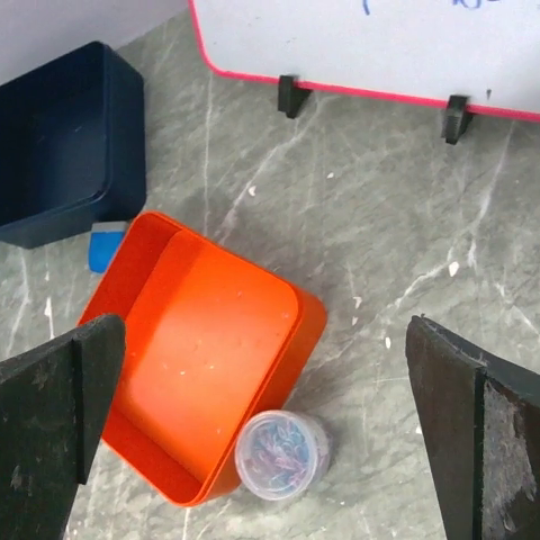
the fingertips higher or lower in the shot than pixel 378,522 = higher
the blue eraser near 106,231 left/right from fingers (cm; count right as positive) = -17
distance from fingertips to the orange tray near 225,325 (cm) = 29
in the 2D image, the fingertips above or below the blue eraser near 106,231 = below
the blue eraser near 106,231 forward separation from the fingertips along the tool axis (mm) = 261
